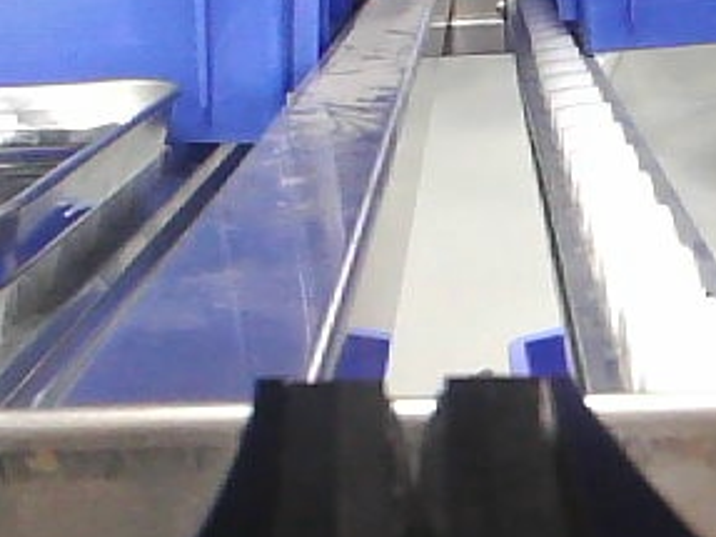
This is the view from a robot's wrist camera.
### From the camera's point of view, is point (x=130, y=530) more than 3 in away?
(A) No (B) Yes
B

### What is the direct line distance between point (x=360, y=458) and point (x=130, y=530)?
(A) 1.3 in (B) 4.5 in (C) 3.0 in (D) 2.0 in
C

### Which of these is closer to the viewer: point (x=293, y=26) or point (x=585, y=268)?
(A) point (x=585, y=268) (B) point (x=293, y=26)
A

